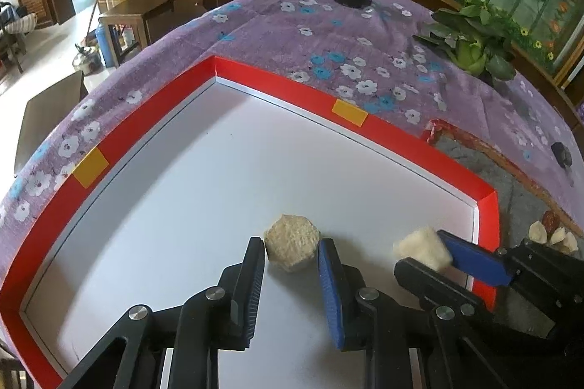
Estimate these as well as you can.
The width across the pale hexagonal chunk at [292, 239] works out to 0.027 meters.
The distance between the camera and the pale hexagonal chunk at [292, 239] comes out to 0.118 meters.
